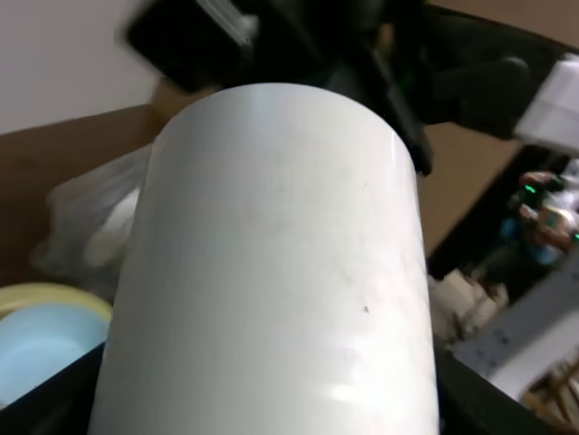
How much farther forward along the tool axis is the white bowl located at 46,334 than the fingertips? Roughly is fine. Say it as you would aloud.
Twenty-four centimetres
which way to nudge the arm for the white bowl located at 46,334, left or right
Left
